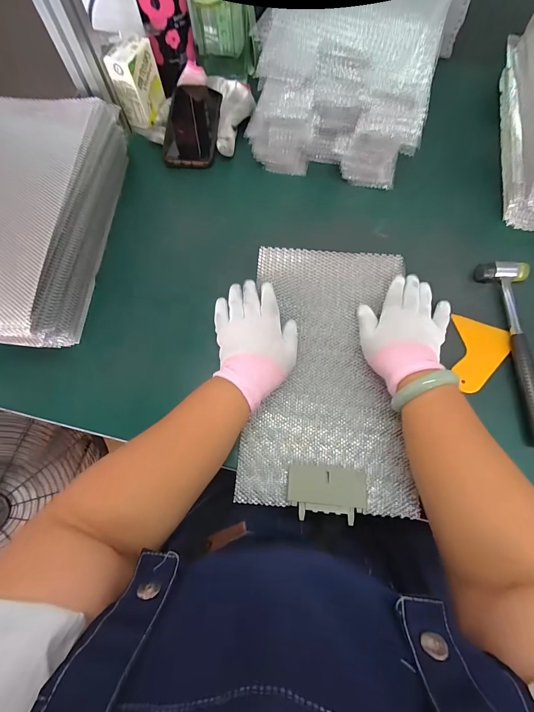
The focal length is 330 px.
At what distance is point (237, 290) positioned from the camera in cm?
43.9

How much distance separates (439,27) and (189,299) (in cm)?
45.9

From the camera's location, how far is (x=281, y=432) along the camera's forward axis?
1.265 feet

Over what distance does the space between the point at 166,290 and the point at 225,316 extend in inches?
4.66

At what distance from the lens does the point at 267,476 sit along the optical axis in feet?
1.205

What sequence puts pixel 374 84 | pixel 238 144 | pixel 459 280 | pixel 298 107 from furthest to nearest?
pixel 238 144, pixel 459 280, pixel 298 107, pixel 374 84

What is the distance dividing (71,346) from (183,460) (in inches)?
9.22

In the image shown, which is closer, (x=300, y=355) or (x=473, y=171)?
(x=300, y=355)

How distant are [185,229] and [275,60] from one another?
0.249 metres

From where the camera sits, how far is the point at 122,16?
629mm

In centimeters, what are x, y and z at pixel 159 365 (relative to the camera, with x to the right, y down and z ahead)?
(-14.5, 1.3, 44.3)

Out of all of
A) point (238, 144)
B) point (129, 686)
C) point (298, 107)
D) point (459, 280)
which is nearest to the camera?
point (129, 686)

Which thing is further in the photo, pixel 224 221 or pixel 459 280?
pixel 224 221

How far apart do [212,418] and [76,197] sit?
1.088ft

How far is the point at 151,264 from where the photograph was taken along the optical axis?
486 mm

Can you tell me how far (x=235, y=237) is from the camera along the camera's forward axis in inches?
21.74

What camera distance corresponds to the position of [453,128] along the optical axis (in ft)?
1.846

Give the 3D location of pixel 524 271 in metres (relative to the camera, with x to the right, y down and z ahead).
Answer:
(0.340, -0.112, 0.432)

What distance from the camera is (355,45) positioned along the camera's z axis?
0.402 meters

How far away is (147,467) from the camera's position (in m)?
0.301

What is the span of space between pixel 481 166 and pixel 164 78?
1.797ft

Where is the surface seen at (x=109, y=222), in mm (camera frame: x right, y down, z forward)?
(-237, -201, 493)
